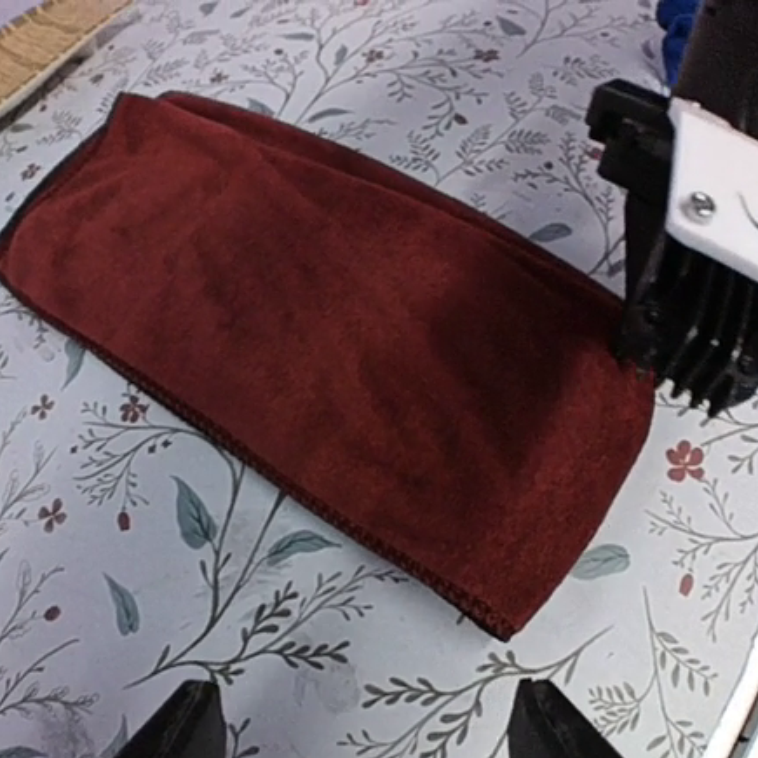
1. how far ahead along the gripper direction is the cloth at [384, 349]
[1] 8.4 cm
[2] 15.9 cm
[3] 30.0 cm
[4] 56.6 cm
2
